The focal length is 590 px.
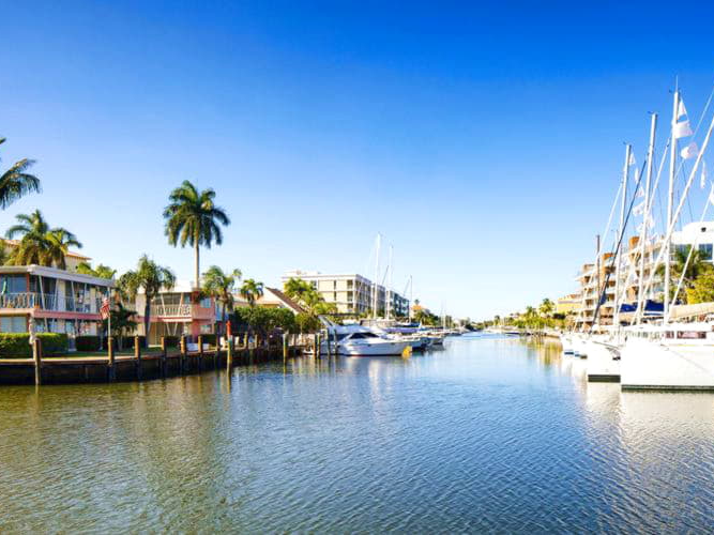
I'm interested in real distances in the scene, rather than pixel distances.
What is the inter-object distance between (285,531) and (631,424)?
17133mm

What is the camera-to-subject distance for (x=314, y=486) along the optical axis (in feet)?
57.0

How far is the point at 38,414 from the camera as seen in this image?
29.5m

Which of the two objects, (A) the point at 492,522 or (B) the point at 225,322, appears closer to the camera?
(A) the point at 492,522

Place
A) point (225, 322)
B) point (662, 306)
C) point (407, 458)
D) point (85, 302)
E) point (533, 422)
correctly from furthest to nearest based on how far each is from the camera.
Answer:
point (225, 322) > point (85, 302) > point (662, 306) > point (533, 422) > point (407, 458)

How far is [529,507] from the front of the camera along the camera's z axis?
15171 mm

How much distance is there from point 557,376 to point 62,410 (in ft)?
115

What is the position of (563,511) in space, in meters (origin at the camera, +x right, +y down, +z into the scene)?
(5.27, 6.25, 14.78)

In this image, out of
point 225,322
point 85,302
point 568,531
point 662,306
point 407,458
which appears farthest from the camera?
point 225,322

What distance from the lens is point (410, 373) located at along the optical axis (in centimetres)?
5200

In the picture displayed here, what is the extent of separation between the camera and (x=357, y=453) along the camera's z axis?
2127 centimetres

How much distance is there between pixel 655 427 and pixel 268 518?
17149mm

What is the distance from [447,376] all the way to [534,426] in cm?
2452

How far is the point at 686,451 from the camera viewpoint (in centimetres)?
2012

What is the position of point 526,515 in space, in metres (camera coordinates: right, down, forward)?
(4.26, 6.25, 14.66)

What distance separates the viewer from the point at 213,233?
245 ft

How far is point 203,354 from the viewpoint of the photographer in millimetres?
52900

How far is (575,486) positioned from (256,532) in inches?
355

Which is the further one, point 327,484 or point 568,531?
point 327,484

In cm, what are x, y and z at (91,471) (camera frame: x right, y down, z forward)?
(-824, 637, 1928)

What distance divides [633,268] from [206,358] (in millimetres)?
37093

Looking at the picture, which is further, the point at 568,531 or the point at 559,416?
the point at 559,416

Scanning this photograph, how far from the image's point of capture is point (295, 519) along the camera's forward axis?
1486 centimetres
